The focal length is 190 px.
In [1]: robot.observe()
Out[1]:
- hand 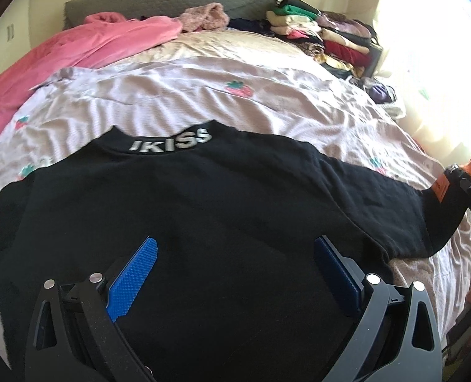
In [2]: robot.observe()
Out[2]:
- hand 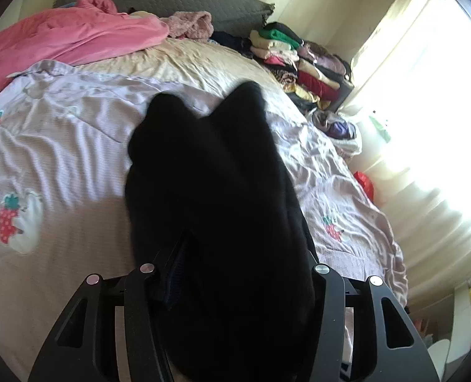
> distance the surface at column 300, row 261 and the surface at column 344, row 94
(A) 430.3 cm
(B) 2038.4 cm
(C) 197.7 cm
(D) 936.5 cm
(C)
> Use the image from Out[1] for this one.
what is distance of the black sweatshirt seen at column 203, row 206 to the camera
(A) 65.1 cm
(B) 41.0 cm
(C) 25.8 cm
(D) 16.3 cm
(D)
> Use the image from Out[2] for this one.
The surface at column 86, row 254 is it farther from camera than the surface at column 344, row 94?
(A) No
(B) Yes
(A)
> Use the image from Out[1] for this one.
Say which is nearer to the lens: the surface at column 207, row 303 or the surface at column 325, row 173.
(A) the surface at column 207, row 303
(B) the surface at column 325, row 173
(A)
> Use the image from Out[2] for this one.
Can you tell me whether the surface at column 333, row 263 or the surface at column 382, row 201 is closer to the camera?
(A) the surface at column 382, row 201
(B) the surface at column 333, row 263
(B)
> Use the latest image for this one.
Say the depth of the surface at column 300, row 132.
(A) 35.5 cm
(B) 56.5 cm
(B)
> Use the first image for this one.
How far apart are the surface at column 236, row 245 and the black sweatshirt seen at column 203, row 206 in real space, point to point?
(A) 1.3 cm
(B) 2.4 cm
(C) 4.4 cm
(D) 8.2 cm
(C)
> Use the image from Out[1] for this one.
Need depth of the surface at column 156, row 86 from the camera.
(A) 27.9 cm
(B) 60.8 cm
(A)
